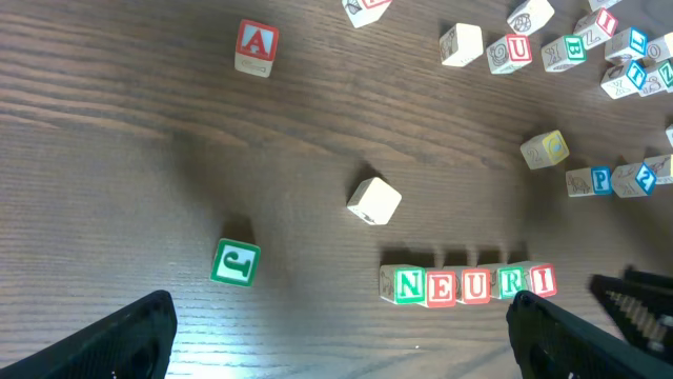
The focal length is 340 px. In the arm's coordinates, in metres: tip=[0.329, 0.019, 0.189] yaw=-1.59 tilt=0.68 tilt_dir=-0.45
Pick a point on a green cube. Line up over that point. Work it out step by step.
Green cube: at (237, 257)
Going straight down, the gripper lands at: (258, 263)
Error right in the image ≈ -0.019 m
Error up in the image ≈ 0.007 m
Image right, in the arm's axes = (cos(yaw), sin(yaw)) = (cos(-1.59), sin(-1.59)) = (-0.019, -1.000)
Image up, in the arm's axes = (-sin(yaw), cos(yaw)) = (1.000, -0.019)
Move = error right × image right + error up × image up = -0.019 × (-0.019, -1.000) + 0.007 × (1.000, -0.019) = (0.007, 0.019) m
Goal = tip + move = (0.329, 0.019) + (0.007, 0.019) = (0.336, 0.038) m
Length of the move = √(0.007² + 0.019²) = 0.02025 m
Lined up to begin with (within 0.02 m)? 0.02025 ≥ 0.02, so no
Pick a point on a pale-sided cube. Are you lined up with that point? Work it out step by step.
Pale-sided cube: at (374, 200)
Going straight down, the gripper lands at: (258, 263)
Error right in the image ≈ 0.089 m
Error up in the image ≈ 0.054 m
Image right, in the arm's axes = (cos(yaw), sin(yaw)) = (cos(-1.59), sin(-1.59)) = (-0.019, -1.000)
Image up, in the arm's axes = (-sin(yaw), cos(yaw)) = (1.000, -0.019)
Move = error right × image right + error up × image up = 0.089 × (-0.019, -1.000) + 0.054 × (1.000, -0.019) = (0.052, -0.090) m
Goal = tip + move = (0.329, 0.019) + (0.052, -0.090) = (0.381, -0.071) m
Length of the move = √(0.052² + (-0.090)²) = 0.104 m
Lined up (within 0.02 m)? 0.104 ≥ 0.02, so no
